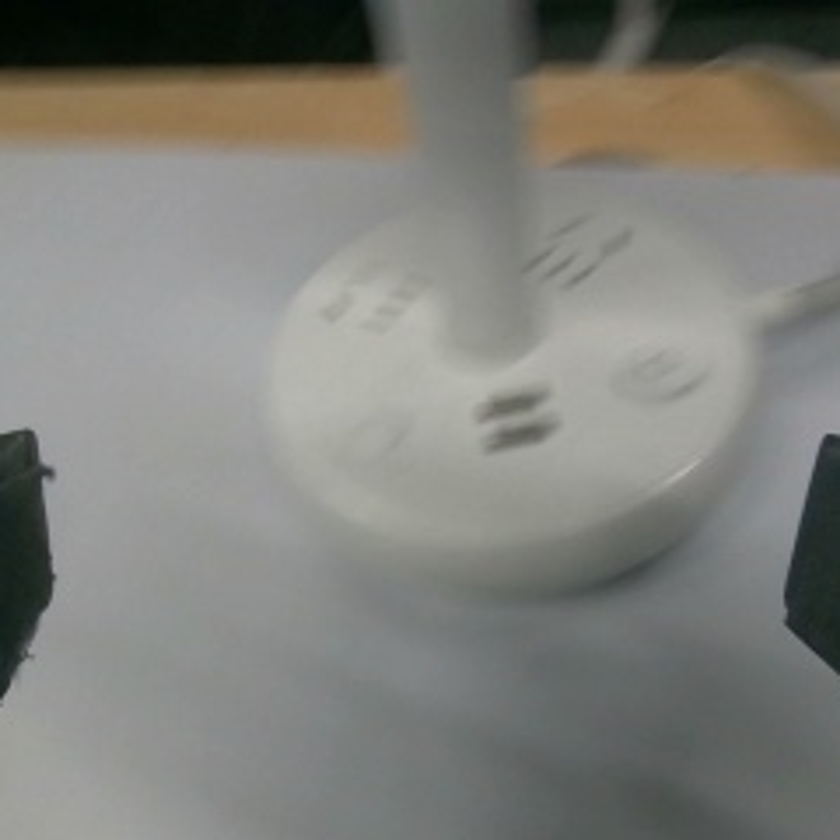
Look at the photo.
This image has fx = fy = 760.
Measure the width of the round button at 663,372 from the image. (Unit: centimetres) 1.8 centimetres
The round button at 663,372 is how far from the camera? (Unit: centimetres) 16.6 centimetres
